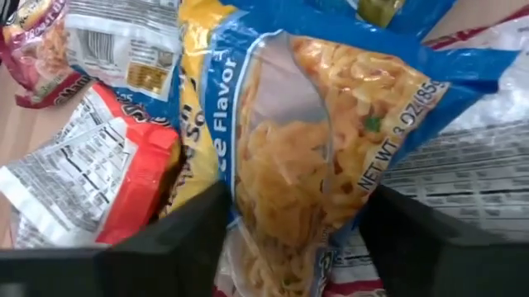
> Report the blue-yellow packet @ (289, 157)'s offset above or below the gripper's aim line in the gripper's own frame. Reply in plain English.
The TCP, moving up or down in the tool frame to center on the blue-yellow packet @ (289, 157), needs to go 2.7 cm up.
